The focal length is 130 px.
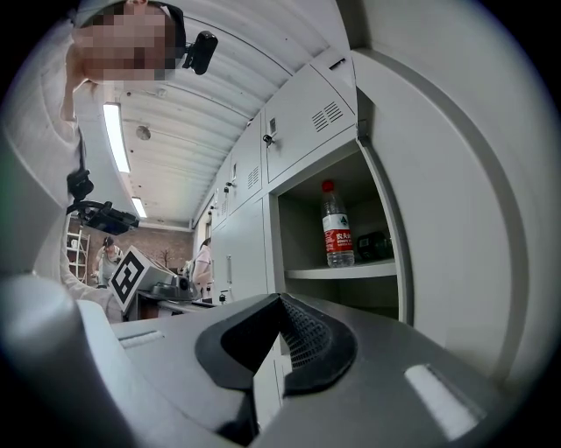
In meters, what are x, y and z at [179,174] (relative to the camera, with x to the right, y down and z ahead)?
(-1.830, -0.911, 1.951)

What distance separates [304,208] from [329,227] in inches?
6.64

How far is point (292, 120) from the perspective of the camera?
0.316 meters

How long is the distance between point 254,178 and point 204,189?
2.671 metres

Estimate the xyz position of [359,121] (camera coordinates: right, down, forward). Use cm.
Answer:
(11.2, -14.8, 14.3)

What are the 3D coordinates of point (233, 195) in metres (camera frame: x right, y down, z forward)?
(-0.208, -0.129, 0.553)

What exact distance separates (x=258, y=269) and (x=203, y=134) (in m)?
1.891

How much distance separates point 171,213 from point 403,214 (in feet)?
14.997

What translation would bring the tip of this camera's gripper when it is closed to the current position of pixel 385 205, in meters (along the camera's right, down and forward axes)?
(0.148, -0.080, 0.045)

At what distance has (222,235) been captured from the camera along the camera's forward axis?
0.605 metres

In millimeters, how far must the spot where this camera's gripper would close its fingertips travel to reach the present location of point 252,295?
309

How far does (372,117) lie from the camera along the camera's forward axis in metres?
0.121

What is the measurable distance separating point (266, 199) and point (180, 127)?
185.8 centimetres

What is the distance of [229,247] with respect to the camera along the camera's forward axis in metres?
0.519

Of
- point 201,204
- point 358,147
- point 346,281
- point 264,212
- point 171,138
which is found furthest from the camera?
point 201,204

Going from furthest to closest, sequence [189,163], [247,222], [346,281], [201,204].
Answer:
1. [201,204]
2. [189,163]
3. [346,281]
4. [247,222]

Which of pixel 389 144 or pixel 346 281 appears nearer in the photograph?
pixel 389 144

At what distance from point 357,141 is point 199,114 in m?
1.781

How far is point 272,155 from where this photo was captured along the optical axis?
0.367 metres

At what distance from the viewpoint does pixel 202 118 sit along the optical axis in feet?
3.780

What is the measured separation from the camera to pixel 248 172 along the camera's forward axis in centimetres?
47.1

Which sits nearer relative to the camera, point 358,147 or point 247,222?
point 358,147

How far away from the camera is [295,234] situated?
40.2 cm

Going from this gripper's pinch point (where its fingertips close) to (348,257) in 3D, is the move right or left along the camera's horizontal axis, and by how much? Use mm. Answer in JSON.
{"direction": "right", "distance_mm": 156}

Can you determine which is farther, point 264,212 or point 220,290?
point 220,290

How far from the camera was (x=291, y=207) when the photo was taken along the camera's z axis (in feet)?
1.366

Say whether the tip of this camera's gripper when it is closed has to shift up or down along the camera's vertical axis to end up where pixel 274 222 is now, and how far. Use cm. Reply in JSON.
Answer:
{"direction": "up", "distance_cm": 5.9}
